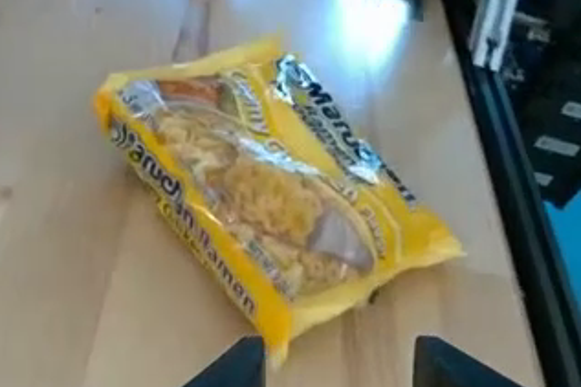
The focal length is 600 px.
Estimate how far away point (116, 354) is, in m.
0.214
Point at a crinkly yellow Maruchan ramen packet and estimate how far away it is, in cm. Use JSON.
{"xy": [295, 213], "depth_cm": 22.4}
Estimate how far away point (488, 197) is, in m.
0.333
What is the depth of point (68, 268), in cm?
22.9
